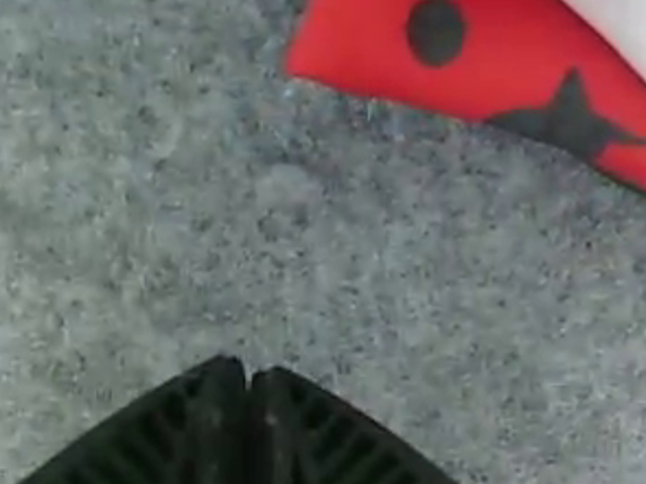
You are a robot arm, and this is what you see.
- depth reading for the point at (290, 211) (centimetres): 19.4
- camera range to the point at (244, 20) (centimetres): 18.3
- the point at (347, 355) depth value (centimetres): 20.4
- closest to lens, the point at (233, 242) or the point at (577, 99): point at (577, 99)
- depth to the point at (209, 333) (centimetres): 20.0
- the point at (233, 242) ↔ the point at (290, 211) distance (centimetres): 1.3
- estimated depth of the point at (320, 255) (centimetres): 19.7
